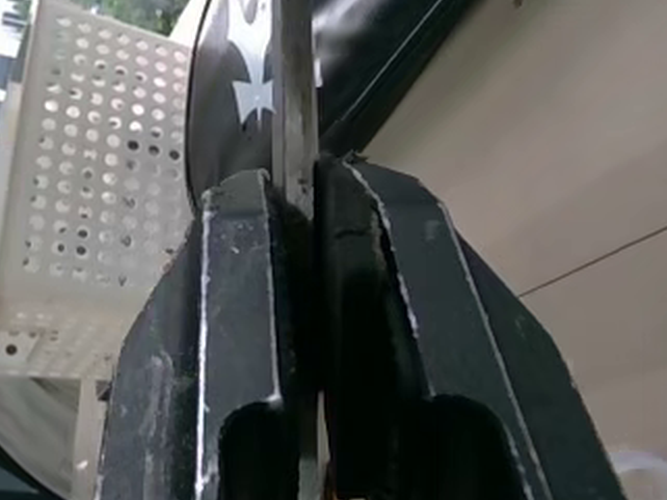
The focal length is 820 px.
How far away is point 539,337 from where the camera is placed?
0.071 metres

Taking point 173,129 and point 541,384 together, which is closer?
point 541,384

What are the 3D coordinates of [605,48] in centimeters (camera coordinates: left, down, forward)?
(-7.3, -5.5, 23.0)

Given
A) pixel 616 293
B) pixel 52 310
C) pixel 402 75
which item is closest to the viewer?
pixel 616 293

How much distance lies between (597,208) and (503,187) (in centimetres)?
3.9

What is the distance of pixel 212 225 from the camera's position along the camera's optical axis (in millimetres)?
76

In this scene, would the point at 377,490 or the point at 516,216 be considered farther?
the point at 516,216

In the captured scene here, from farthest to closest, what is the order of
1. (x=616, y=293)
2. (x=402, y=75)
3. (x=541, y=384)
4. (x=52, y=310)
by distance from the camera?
(x=52, y=310)
(x=402, y=75)
(x=616, y=293)
(x=541, y=384)

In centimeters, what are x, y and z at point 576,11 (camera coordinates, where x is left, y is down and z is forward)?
(-6.9, -6.9, 24.1)

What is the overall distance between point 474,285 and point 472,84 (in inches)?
8.58

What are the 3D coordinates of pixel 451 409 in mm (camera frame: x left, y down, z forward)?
(-9, 12, 65)

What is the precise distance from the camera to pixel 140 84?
1.730ft

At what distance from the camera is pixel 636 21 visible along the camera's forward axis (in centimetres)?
22.1

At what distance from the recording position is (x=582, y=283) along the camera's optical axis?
0.749ft

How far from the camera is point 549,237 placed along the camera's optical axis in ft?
0.791

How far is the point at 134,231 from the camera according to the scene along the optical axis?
0.491m

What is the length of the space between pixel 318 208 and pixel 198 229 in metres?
0.013

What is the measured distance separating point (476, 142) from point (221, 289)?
0.708 feet

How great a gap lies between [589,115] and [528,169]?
0.026m

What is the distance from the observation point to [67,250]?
1.522 ft

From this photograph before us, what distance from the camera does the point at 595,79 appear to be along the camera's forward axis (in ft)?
0.762

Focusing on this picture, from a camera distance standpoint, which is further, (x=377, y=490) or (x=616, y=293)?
(x=616, y=293)
